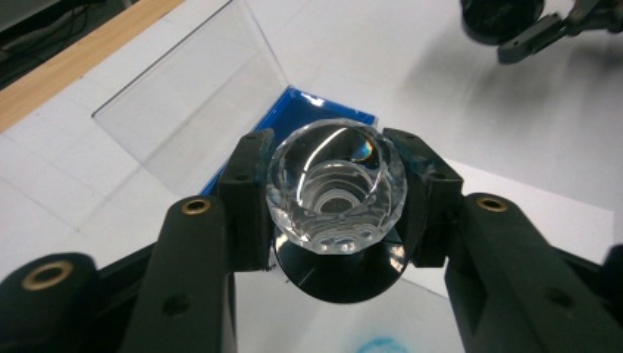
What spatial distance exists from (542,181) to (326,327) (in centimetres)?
19.0

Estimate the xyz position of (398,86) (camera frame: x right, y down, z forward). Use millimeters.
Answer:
(84, -85, 300)

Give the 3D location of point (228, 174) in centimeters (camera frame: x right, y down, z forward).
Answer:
(-2.2, 0.0, 8.5)

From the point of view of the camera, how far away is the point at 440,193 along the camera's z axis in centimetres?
8.2

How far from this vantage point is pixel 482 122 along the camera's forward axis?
26.9cm

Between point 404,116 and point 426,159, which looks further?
point 404,116

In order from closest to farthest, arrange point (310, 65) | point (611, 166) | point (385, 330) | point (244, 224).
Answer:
point (244, 224), point (385, 330), point (611, 166), point (310, 65)

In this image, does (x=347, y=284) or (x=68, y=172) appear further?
(x=68, y=172)

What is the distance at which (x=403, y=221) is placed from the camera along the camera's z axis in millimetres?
99

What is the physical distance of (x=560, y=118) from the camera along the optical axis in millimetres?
267

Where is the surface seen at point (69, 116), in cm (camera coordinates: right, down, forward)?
(-23.2, -5.7, 30.4)

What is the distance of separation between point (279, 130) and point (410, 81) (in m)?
0.139

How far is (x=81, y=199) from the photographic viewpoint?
0.251 metres

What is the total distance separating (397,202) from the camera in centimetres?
9.3

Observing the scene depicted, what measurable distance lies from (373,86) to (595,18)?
0.523ft

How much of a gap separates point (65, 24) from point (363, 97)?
196.8 cm

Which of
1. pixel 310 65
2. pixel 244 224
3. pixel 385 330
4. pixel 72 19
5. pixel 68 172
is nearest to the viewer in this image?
pixel 244 224

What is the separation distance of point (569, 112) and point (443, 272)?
0.630 feet

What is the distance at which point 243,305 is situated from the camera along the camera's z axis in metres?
0.199

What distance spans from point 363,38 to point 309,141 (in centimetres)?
28.4

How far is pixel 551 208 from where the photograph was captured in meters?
0.223

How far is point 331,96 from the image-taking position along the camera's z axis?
0.297m

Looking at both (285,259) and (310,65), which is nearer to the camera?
(285,259)
